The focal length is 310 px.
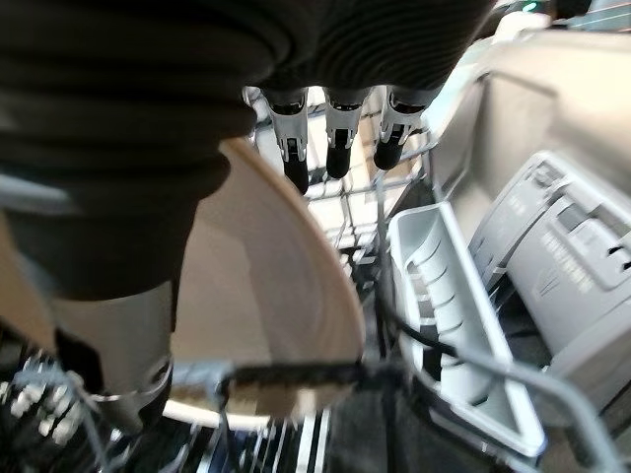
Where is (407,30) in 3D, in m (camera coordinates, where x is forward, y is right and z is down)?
(0.072, 0.024, -0.050)

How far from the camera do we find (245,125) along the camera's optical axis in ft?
0.221

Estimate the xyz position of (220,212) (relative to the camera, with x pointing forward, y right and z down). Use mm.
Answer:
(113, -29, -14)

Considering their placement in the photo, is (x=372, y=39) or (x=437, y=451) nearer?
(x=372, y=39)

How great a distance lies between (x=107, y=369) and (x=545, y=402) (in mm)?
140

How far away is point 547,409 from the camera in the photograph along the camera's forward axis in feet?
0.394

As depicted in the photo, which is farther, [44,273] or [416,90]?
[416,90]

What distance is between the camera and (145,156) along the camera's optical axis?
4.9cm

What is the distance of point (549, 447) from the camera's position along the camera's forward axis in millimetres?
131

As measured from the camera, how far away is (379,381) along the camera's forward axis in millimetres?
97

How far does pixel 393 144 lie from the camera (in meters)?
0.152

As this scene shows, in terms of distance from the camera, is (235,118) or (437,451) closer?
(235,118)

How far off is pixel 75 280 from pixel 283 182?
0.062 metres

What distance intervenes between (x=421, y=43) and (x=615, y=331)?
135 millimetres

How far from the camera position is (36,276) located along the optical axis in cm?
6.0

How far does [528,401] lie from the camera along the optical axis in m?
0.123

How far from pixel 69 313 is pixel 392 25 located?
0.093 metres
